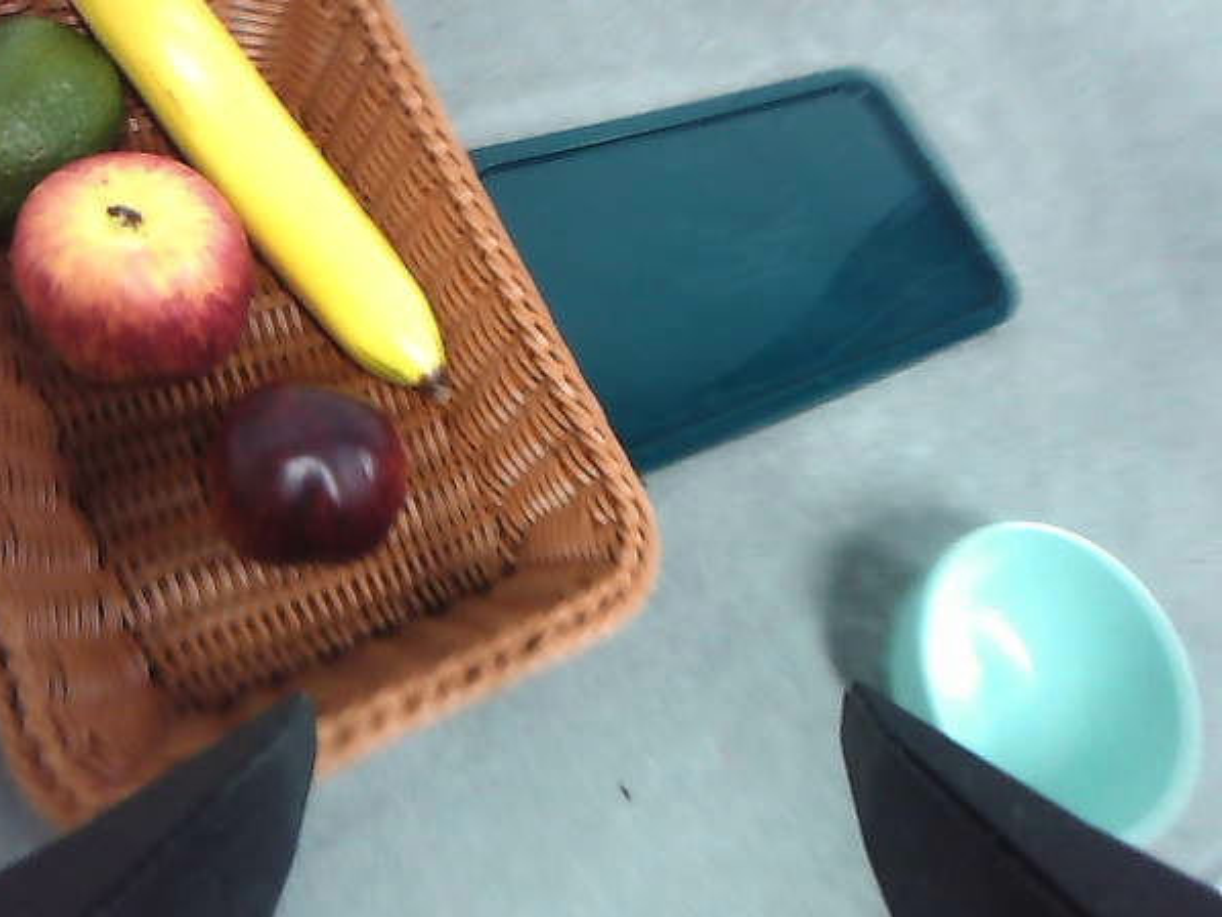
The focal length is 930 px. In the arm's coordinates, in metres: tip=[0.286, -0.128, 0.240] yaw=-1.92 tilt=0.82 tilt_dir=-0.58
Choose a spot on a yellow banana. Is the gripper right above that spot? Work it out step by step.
Yellow banana: at (172, 50)
Going straight down, the gripper lands at: (432, 844)
Error right in the image ~ -0.111 m
Error up in the image ~ 0.243 m
Image right, in the arm's axes = (cos(yaw), sin(yaw)) = (cos(-1.92), sin(-1.92)) = (-0.342, -0.940)
Image up, in the arm's axes = (-sin(yaw), cos(yaw)) = (0.940, -0.342)
Move = error right * image right + error up * image up = -0.111 * (-0.342, -0.940) + 0.243 * (0.940, -0.342) = (0.266, 0.021) m
Target = tip + move = (0.286, -0.128) + (0.266, 0.021) = (0.552, -0.107) m
Length of the move = sqrt(0.266**2 + 0.021**2) = 0.267 m
Lined up (within 0.02 m)? 0.267 >= 0.02, so no
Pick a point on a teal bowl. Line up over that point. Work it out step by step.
Teal bowl: at (1032, 649)
Going straight down, the gripper lands at: (432, 844)
Error right in the image ~ 0.260 m
Error up in the image ~ 0.085 m
Image right, in the arm's axes = (cos(yaw), sin(yaw)) = (cos(-1.92), sin(-1.92)) = (-0.342, -0.940)
Image up, in the arm's axes = (-sin(yaw), cos(yaw)) = (0.940, -0.342)
Move = error right * image right + error up * image up = 0.260 * (-0.342, -0.940) + 0.085 * (0.940, -0.342) = (-0.009, -0.273) m
Target = tip + move = (0.286, -0.128) + (-0.009, -0.273) = (0.277, -0.401) m
Length of the move = sqrt((-0.009)**2 + (-0.273)**2) = 0.273 m
Lined up before the move (within 0.02 m)? 0.273 >= 0.02, so no
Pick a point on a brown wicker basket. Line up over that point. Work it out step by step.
Brown wicker basket: at (123, 639)
Going straight down, the gripper lands at: (432, 844)
Error right in the image ~ -0.103 m
Error up in the image ~ 0.058 m
Image right, in the arm's axes = (cos(yaw), sin(yaw)) = (cos(-1.92), sin(-1.92)) = (-0.342, -0.940)
Image up, in the arm's axes = (-sin(yaw), cos(yaw)) = (0.940, -0.342)
Move = error right * image right + error up * image up = -0.103 * (-0.342, -0.940) + 0.058 * (0.940, -0.342) = (0.090, 0.077) m
Target = tip + move = (0.286, -0.128) + (0.090, 0.077) = (0.376, -0.051) m
Length of the move = sqrt(0.090**2 + 0.077**2) = 0.118 m
Lined up before the move (within 0.02 m)? 0.118 >= 0.02, so no
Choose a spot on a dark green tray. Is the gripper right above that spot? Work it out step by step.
Dark green tray: at (746, 254)
Going straight down, the gripper lands at: (432, 844)
Error right in the image ~ 0.130 m
Error up in the image ~ 0.265 m
Image right, in the arm's axes = (cos(yaw), sin(yaw)) = (cos(-1.92), sin(-1.92)) = (-0.342, -0.940)
Image up, in the arm's axes = (-sin(yaw), cos(yaw)) = (0.940, -0.342)
Move = error right * image right + error up * image up = 0.130 * (-0.342, -0.940) + 0.265 * (0.940, -0.342) = (0.205, -0.213) m
Target = tip + move = (0.286, -0.128) + (0.205, -0.213) = (0.491, -0.341) m
Length of the move = sqrt(0.205**2 + (-0.213)**2) = 0.296 m
Lined up (within 0.02 m)? 0.296 >= 0.02, so no
